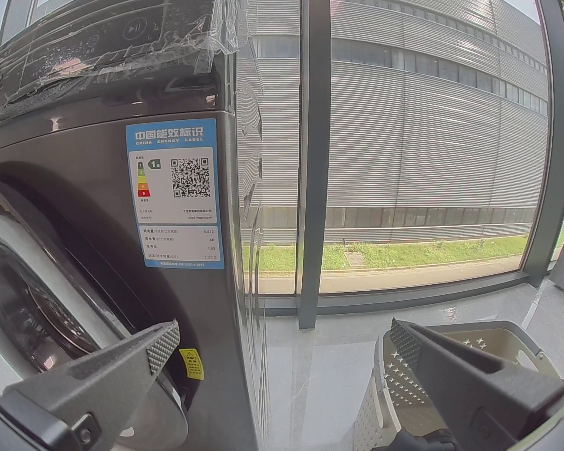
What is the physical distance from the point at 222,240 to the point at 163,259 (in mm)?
52

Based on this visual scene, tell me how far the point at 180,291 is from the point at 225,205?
3.36 inches

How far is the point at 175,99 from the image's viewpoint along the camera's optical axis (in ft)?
0.404

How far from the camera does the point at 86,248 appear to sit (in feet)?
0.497

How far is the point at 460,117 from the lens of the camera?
73.1cm

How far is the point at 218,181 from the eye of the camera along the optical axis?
146 mm

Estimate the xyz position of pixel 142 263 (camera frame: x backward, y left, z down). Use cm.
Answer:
(-16.4, 11.3, 3.2)

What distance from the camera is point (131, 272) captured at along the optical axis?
0.547 ft

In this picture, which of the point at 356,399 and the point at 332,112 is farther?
the point at 332,112

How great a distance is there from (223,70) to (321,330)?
3.009 ft

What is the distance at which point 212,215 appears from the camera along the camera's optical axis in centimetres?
15.3

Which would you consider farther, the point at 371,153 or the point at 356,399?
the point at 371,153

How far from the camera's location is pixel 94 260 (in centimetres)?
15.2

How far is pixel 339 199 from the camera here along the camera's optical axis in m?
0.850

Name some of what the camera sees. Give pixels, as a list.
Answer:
- round door [28,294]

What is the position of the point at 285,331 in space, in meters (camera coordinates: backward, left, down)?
(-0.849, -0.016, 0.421)

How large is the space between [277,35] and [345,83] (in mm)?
294
